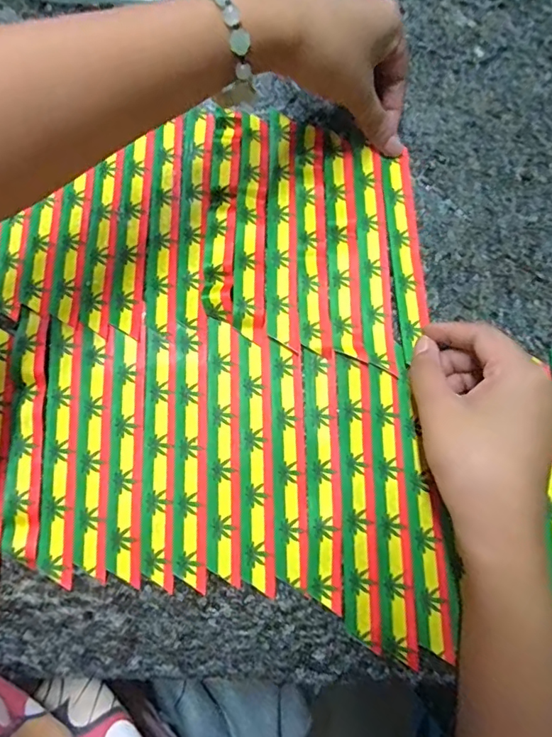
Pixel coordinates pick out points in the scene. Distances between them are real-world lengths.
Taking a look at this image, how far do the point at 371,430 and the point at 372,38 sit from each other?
22.6cm

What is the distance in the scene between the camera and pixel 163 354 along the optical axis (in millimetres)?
311

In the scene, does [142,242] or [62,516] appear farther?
[142,242]

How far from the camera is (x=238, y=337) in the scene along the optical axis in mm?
314

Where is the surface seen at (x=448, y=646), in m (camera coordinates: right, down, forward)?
(0.096, 0.155, 0.274)

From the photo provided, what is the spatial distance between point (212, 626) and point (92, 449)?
0.124 metres

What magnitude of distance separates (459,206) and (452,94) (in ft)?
0.313

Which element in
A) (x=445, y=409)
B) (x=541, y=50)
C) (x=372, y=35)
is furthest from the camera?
(x=541, y=50)

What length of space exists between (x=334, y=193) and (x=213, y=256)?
9.7 cm

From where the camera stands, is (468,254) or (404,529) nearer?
(404,529)

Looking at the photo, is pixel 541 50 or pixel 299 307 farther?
pixel 541 50

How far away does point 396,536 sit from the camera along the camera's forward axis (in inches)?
11.35

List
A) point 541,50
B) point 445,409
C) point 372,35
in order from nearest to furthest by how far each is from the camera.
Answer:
point 445,409 < point 372,35 < point 541,50

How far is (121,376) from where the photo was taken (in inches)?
12.08

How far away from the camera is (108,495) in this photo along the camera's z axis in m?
0.289

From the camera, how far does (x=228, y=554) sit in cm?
28.4

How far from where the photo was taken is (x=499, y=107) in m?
0.363

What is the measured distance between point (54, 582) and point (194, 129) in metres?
0.309

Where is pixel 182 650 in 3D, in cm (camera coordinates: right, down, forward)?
(-5.2, 15.9, 27.6)

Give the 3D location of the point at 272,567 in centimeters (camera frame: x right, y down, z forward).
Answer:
(-0.2, 11.5, 28.4)

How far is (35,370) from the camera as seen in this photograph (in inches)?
11.96

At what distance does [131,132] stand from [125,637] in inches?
10.77

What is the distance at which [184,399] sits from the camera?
30.4 cm
